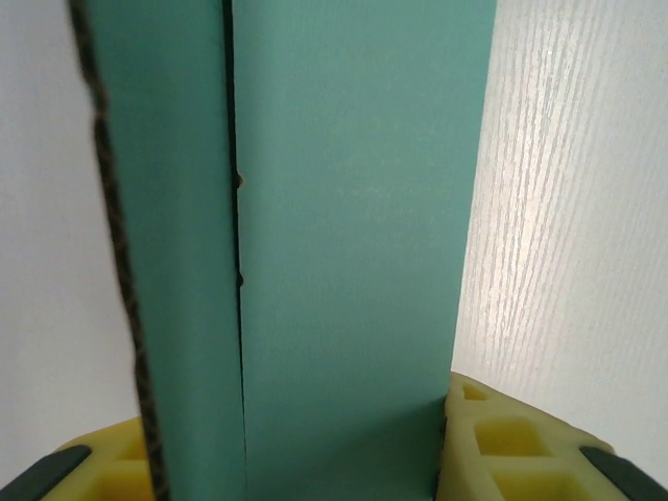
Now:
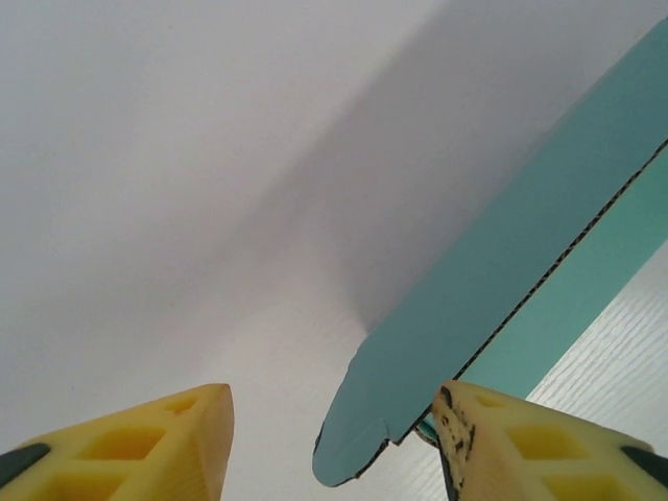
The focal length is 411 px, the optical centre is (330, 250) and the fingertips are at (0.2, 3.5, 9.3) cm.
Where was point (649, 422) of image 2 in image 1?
[596, 244]
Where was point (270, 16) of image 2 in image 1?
out of view
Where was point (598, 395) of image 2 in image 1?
[533, 251]
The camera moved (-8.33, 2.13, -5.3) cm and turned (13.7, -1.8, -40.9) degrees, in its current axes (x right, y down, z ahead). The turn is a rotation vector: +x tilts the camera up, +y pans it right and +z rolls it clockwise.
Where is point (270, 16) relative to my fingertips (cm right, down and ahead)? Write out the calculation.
Same point in image 1: out of view, so can't triangulate
Estimated depth ~ 23.7 cm
Right of the camera ~ -3.5 cm
Down from the camera ~ -13.7 cm
From the fingertips = (right, down, depth) - fingertips = (-3.5, -13.7, 23.7) - (0.2, 3.5, 9.3) = (-3.7, -17.2, 14.4) cm
Between the fingers? no
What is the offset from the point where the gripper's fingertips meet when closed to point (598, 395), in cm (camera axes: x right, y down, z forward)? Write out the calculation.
Same point in image 1: (533, 251)
Lens distortion: small
Corrected for the turn = (533, 251) rotated by (-13.7, 1.8, 40.9) degrees = (473, 495)
Disparity in x = 473 - 598 = -125 px
Pixels from centre = 473 - 330 = 143 px
Depth = (focal length * move right - pixels from centre * move ahead) / disparity = (411 * (-8.33) - 143 * (-5.3)) / (-125) = (-3423.63 - (-757.9)) / (-125) = -2665.73 / (-125) = 21.3 cm
Right of the camera ~ 14.1 cm
Down from the camera ~ 7.6 cm
From the fingertips = (right, down, depth) - fingertips = (14.1, 7.6, 21.3) - (0.2, 3.5, 9.3) = (13.9, 4.1, 12.0) cm
Between the fingers? no
